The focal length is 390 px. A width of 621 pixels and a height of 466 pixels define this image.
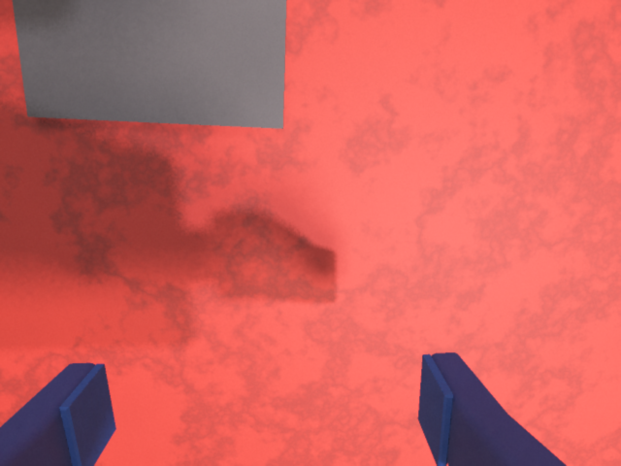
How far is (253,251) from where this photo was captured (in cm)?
16.7

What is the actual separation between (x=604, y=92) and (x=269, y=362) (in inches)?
7.14

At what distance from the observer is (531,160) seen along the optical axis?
0.160 m

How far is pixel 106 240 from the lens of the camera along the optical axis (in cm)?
16.4

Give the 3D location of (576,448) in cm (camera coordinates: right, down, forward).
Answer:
(13.6, 11.0, 19.8)

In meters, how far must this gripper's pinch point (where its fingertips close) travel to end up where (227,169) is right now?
0.089

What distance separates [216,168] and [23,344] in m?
0.121

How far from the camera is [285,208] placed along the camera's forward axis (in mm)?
163

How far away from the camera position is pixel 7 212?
160mm

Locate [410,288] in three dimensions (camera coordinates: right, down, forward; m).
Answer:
(0.045, 0.025, 0.174)

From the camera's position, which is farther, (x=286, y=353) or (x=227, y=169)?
(x=286, y=353)

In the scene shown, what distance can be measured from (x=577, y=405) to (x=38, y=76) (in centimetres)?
27.8

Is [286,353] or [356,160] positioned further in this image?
[286,353]

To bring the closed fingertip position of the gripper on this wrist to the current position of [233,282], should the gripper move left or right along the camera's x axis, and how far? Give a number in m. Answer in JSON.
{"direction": "left", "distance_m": 0.022}

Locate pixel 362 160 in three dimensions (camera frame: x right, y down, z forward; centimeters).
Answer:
(2.1, -3.0, 15.9)

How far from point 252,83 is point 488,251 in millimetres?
121

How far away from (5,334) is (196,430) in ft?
0.320

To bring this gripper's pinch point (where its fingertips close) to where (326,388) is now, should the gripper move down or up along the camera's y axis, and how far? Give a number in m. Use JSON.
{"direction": "down", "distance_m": 0.031}

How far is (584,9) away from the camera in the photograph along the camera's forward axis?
147 mm

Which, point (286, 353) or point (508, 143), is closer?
point (508, 143)

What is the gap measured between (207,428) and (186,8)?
7.23 inches

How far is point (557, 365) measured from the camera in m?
0.185

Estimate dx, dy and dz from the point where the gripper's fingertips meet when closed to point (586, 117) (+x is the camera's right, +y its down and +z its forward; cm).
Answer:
(12.4, -9.0, 5.0)

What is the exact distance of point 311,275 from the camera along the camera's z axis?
0.171 metres

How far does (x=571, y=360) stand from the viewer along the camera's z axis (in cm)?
18.5
